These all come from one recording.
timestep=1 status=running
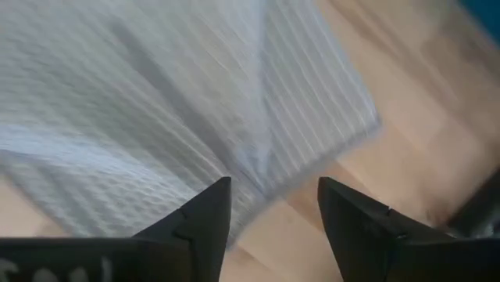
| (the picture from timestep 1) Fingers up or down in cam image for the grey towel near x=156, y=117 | up |
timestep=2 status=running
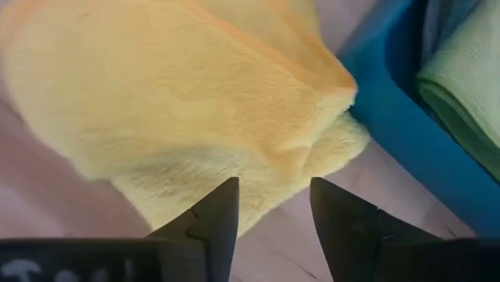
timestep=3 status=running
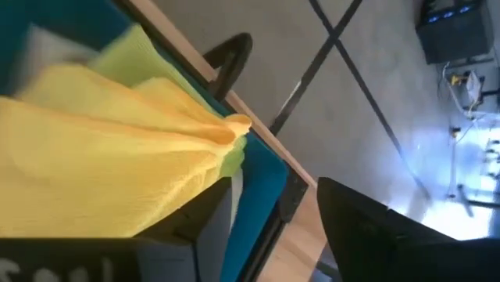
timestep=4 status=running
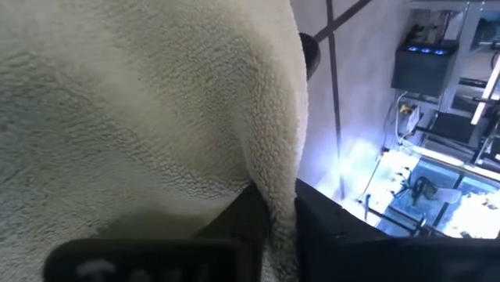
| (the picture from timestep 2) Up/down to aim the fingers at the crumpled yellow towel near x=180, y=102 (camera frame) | up |
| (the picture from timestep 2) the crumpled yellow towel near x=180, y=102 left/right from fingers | 5.0 cm left |
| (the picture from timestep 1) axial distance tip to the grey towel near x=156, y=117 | 5.5 cm |
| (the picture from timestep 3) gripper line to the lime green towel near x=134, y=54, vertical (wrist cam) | 5.1 cm up |
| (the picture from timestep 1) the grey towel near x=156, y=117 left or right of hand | left |
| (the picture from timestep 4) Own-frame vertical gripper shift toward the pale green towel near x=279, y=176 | up |
